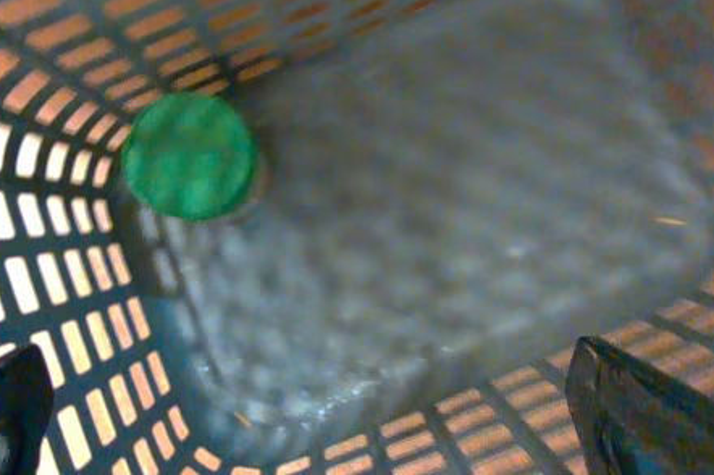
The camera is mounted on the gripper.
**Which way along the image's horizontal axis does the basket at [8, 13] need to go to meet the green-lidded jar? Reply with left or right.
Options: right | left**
right

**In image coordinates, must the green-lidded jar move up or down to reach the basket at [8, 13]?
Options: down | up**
up

